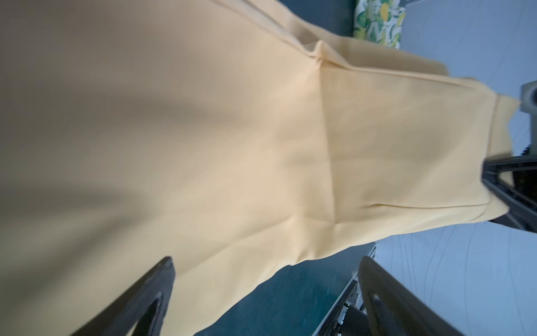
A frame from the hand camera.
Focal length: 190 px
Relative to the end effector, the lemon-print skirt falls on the right.
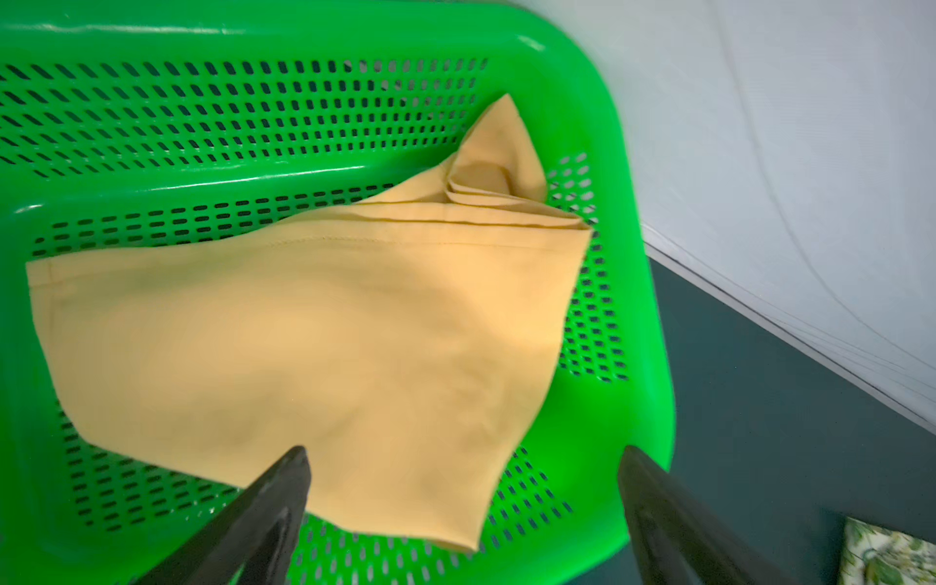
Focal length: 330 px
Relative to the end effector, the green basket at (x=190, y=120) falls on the left.
